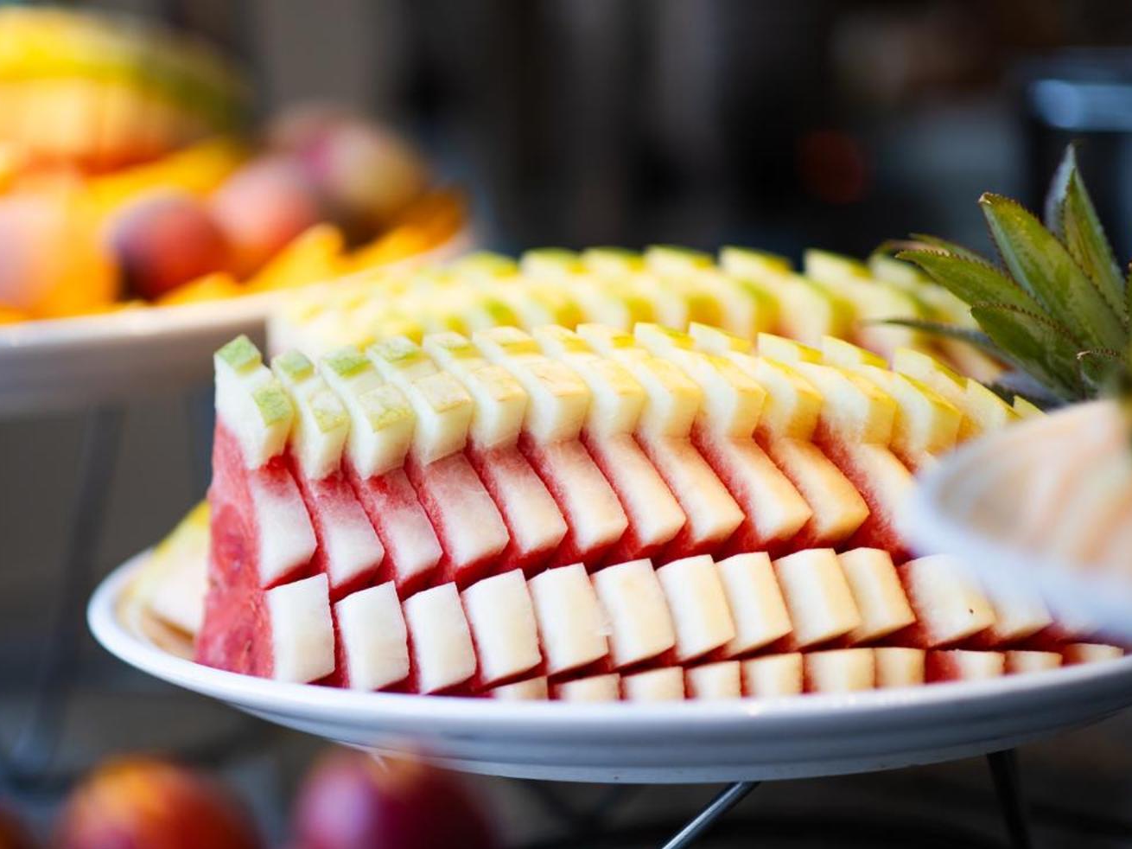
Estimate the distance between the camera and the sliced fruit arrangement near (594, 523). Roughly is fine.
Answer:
around 956 mm
